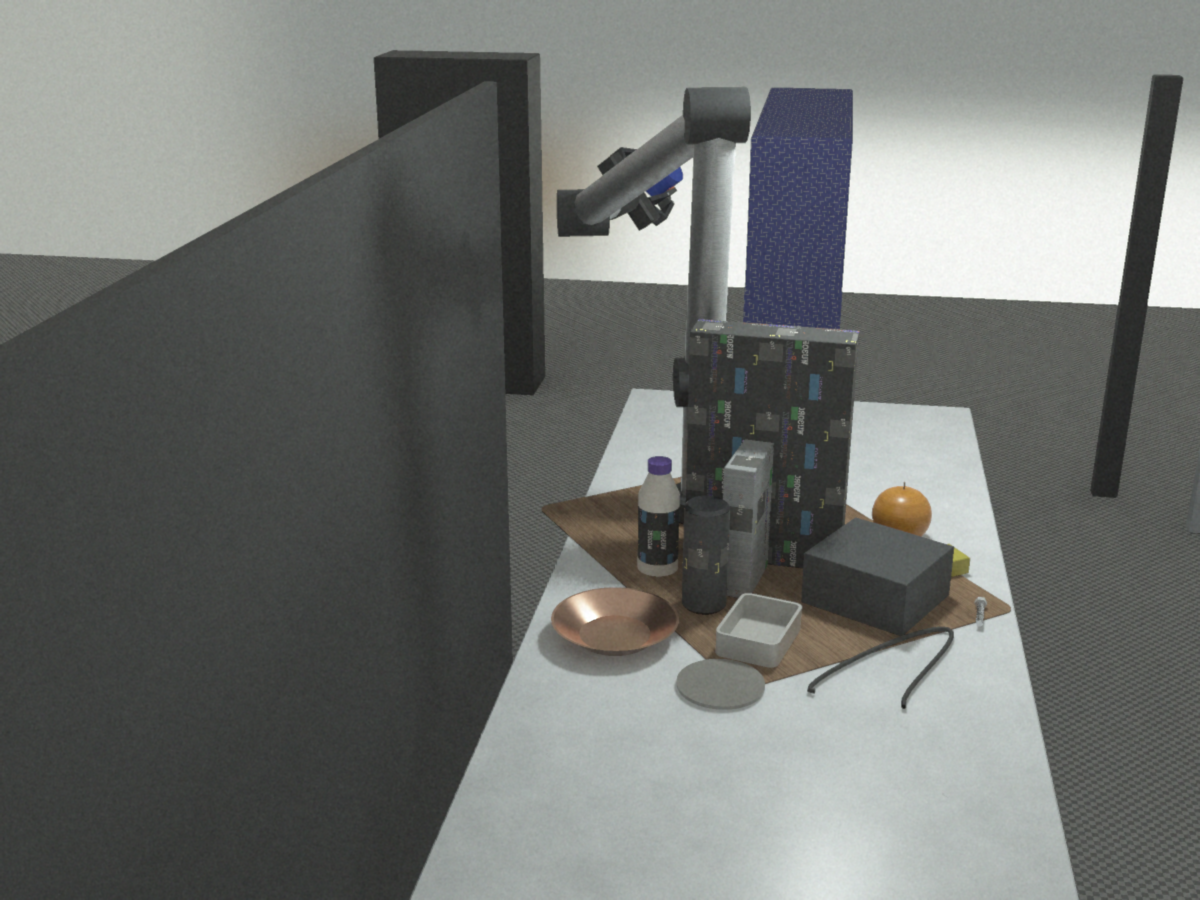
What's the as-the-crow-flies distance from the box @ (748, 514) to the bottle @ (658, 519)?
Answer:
0.12 m.
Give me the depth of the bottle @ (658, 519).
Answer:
1.68 m.
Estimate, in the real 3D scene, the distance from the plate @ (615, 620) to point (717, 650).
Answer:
0.14 m.
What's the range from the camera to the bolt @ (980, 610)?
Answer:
1.61 m.
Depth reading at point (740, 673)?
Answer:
1.49 m.
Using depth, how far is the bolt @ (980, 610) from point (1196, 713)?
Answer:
1.69 m.
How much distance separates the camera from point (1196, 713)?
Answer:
3.01 m.
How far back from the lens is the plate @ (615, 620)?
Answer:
1.60 m.
